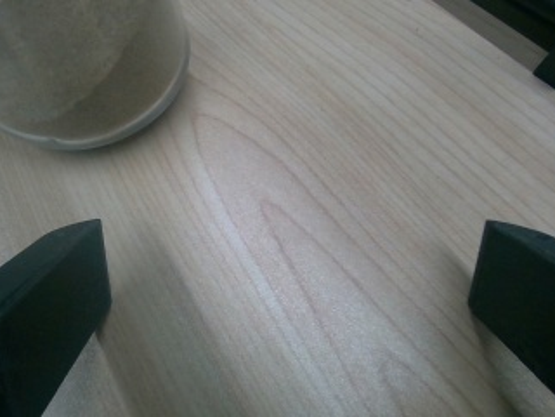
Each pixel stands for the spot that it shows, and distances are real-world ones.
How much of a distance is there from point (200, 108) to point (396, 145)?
2.78 inches

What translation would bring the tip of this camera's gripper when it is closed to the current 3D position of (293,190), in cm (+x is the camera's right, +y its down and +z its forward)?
(0.3, -1.2, 1.0)

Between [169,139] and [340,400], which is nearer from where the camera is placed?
[340,400]

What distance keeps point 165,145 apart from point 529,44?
0.15m

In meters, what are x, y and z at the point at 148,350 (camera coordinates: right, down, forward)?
(-0.034, 0.038, 0.098)

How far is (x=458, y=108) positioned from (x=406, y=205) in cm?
4.7

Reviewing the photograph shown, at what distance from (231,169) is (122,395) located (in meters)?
0.07

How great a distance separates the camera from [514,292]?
7.9 centimetres

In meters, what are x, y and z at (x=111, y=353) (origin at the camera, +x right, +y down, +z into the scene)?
(-0.044, 0.038, 0.097)

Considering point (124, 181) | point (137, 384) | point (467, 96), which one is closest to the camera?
point (137, 384)

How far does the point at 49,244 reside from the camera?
7.2 centimetres

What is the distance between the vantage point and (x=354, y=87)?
0.14 metres

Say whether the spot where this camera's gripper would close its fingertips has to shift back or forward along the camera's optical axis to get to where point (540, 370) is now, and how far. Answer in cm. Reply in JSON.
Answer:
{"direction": "back", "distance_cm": 3.8}

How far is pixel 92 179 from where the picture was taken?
12.1 cm

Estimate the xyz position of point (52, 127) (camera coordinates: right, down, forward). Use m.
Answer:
(-0.066, -0.024, 0.107)

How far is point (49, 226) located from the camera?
112mm

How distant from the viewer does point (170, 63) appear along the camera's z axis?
119 mm

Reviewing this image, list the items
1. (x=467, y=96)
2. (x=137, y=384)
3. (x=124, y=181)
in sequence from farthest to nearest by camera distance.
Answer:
(x=467, y=96), (x=124, y=181), (x=137, y=384)

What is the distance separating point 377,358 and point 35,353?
0.08 m

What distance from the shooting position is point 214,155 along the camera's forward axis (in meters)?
0.13

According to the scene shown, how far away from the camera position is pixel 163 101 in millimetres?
123

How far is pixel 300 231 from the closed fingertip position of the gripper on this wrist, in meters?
0.006

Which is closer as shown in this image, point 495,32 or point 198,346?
point 198,346

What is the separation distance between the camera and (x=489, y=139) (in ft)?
0.44

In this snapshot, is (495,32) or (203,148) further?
(495,32)

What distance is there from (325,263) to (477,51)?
0.11m

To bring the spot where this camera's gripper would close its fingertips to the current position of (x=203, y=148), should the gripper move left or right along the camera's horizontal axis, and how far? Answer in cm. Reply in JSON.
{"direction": "left", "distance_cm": 2.7}
